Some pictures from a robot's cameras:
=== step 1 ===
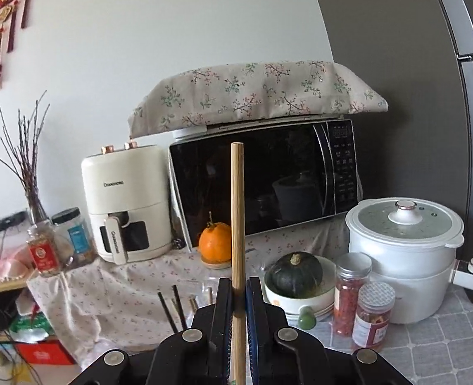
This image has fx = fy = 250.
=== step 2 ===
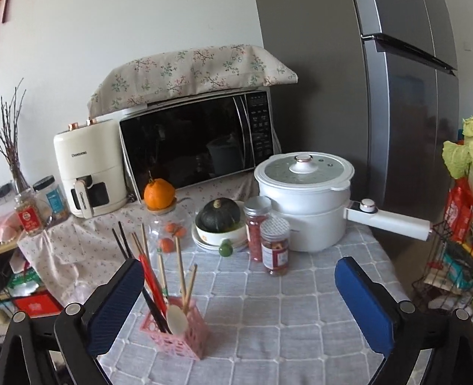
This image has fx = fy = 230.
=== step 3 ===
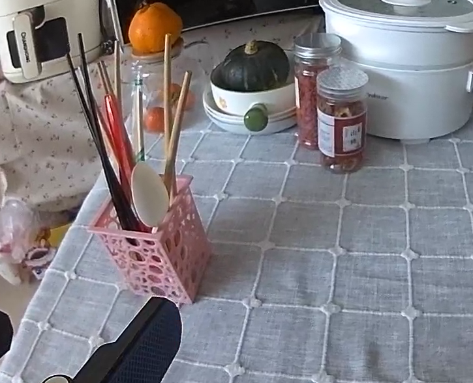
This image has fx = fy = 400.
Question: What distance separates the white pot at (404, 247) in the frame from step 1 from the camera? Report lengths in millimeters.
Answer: 308

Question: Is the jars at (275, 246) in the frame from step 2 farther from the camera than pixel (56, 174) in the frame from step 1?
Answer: No.

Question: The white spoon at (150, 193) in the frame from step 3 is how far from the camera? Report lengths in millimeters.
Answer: 284

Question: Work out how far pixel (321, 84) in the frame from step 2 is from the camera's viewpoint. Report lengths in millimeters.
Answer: 654

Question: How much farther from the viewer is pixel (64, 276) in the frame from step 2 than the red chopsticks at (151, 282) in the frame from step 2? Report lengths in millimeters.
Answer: 309

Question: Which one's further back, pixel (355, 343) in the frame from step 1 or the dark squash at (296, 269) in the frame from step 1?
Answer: dark squash at (296, 269) in the frame from step 1

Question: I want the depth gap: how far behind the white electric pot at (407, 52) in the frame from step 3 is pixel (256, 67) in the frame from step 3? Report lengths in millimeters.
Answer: 131

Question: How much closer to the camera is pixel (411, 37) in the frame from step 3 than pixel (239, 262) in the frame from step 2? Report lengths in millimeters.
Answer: 129

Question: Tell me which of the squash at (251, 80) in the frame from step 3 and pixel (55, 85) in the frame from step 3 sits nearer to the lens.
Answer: squash at (251, 80) in the frame from step 3

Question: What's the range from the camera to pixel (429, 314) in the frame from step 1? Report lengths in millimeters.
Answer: 326

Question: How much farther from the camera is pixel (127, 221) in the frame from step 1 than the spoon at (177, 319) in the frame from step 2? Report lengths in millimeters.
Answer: 336

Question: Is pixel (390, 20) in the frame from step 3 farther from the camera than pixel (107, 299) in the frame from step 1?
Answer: No.

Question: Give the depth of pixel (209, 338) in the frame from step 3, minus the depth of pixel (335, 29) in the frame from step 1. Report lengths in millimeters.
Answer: -418

